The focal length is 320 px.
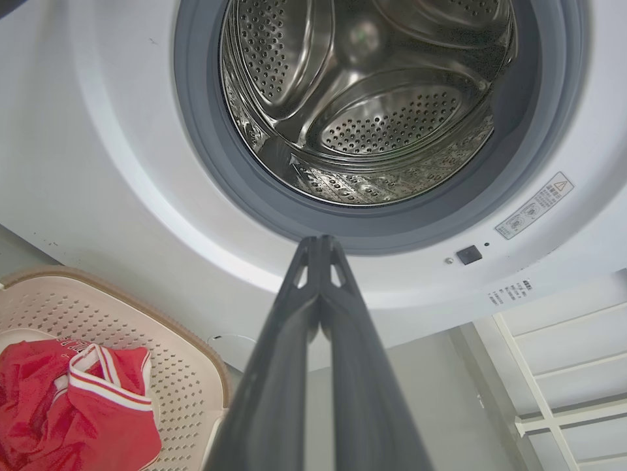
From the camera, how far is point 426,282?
397mm

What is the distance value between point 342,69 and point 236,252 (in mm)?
416

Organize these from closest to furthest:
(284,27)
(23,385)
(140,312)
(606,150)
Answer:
(606,150) < (23,385) < (140,312) < (284,27)

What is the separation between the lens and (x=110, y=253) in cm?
41.8

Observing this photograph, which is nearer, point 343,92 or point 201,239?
point 201,239

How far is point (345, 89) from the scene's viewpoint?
62.2cm

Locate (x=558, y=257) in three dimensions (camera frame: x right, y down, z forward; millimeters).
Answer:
(255, 23, 322)

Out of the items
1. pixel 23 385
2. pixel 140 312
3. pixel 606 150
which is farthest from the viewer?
pixel 140 312

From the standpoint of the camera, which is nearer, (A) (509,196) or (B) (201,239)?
(A) (509,196)

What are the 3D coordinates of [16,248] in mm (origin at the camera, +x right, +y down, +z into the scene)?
(-405, 17, 439)

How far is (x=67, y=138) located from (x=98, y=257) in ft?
0.567

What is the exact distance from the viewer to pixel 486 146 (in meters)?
0.330

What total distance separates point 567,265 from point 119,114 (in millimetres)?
481

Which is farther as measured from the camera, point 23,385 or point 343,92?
point 343,92

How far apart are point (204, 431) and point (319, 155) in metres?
0.543

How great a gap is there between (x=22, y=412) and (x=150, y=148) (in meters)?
0.280

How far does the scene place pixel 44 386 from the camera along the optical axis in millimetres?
326

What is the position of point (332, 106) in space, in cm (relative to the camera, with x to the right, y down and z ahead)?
(3.9, -26.2, 64.9)

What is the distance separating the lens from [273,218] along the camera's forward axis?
0.370 m

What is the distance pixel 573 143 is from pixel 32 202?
0.573 metres

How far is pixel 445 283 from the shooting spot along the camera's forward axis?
0.391 metres

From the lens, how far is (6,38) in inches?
10.21

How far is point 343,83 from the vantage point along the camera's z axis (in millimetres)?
614
